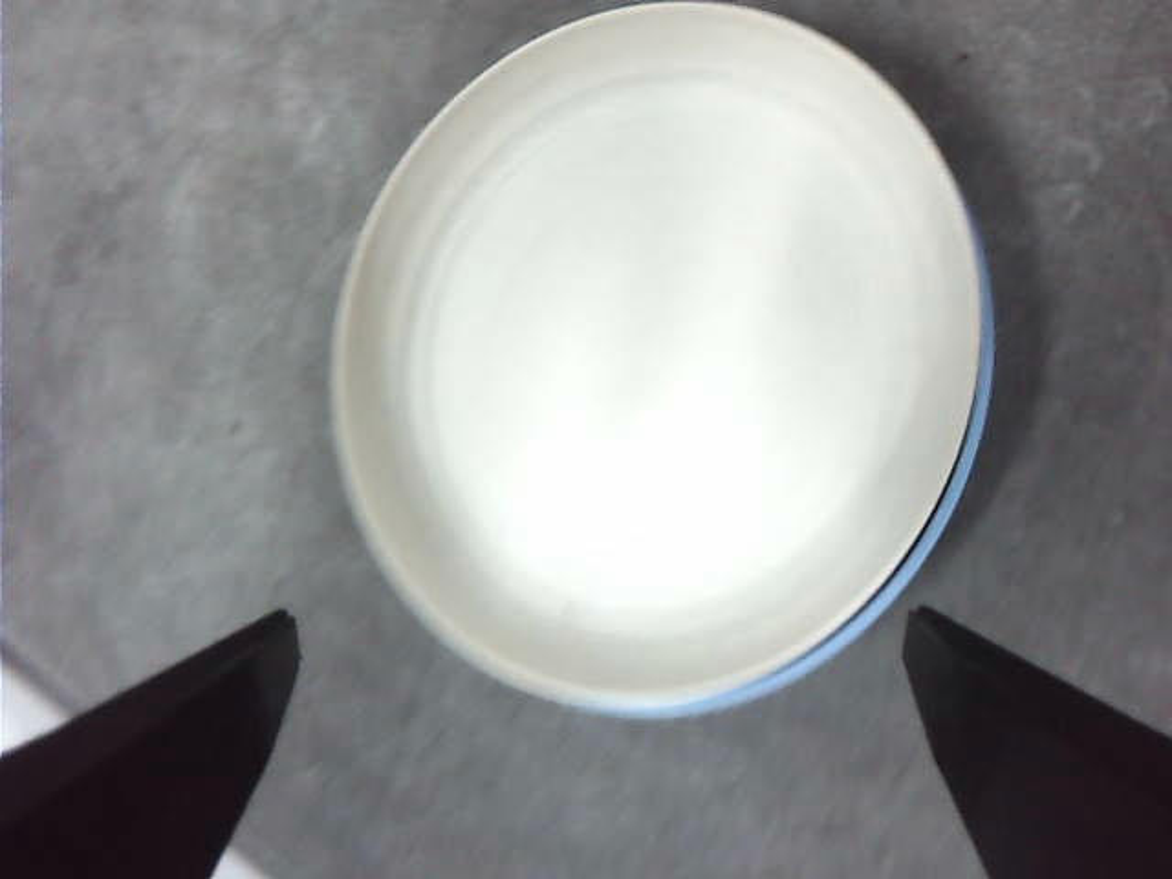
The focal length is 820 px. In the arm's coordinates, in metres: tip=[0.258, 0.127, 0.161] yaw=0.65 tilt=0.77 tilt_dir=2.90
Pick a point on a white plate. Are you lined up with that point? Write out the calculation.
White plate: at (656, 348)
Where the gripper would land if it went straight down: (819, 624)
Gap right in the image ≈ -0.053 m
Gap up in the image ≈ 0.086 m
Image right, in the arm's axes = (cos(yaw), sin(yaw)) = (cos(0.65), sin(0.65)) = (0.796, 0.605)
Image up, in the arm's axes = (-sin(yaw), cos(yaw)) = (-0.605, 0.796)
Move = gap right * image right + gap up * image up = -0.053 * (0.796, 0.605) + 0.086 * (-0.605, 0.796) = (-0.094, 0.036) m
Goal = tip + move = (0.258, 0.127) + (-0.094, 0.036) = (0.164, 0.163) m
Distance to move = sqrt((-0.094)^2 + 0.036^2) = 0.101 m
Lined up (within 0.02 m)? 0.101 >= 0.02, so no
